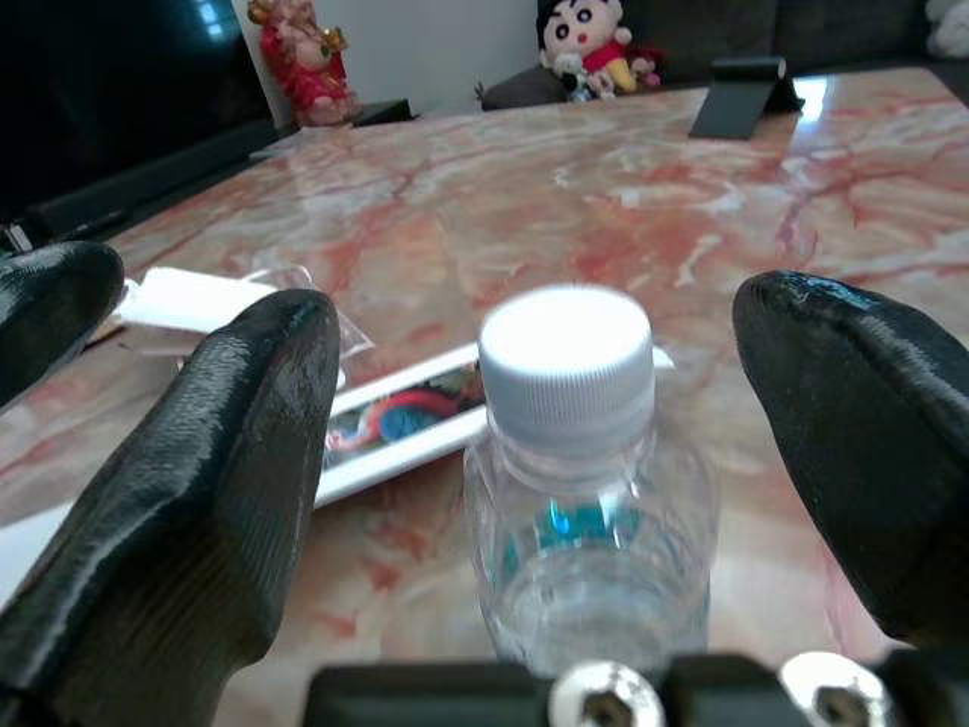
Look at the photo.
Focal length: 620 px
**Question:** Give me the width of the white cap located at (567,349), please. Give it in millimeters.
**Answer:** 28

